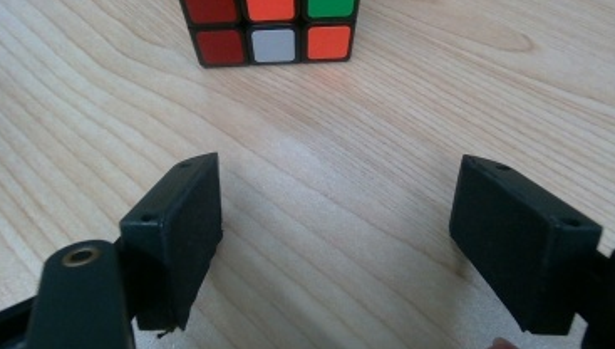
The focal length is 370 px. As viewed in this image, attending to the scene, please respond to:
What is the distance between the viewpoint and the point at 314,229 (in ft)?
0.34

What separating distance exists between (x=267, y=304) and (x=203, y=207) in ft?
0.11

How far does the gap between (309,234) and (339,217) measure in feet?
0.03

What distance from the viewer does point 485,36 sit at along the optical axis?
5.59 inches

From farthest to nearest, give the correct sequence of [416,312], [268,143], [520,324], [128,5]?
1. [128,5]
2. [268,143]
3. [416,312]
4. [520,324]

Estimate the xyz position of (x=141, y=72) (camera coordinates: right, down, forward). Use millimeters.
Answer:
(-61, -37, 131)

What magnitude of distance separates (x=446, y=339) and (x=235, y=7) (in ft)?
0.36

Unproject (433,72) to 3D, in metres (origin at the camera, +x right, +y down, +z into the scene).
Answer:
(0.046, -0.037, 0.133)

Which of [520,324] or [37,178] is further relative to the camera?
[37,178]

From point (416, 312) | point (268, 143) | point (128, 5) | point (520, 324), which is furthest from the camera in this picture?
point (128, 5)

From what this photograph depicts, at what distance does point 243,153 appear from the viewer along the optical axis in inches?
4.57

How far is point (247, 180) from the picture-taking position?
11.2 cm

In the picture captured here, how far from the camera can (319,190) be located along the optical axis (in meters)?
0.11

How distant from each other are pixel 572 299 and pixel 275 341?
0.06 meters

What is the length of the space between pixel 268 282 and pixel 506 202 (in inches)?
2.37

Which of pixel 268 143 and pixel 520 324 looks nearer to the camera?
pixel 520 324

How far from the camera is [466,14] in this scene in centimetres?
14.8

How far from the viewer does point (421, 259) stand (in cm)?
10.1

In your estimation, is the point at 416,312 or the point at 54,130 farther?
the point at 54,130

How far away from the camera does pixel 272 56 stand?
0.13 m

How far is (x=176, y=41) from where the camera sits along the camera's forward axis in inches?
5.48

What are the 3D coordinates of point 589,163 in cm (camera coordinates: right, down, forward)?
(8.9, -0.3, 11.6)

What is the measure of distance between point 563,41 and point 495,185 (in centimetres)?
10.6
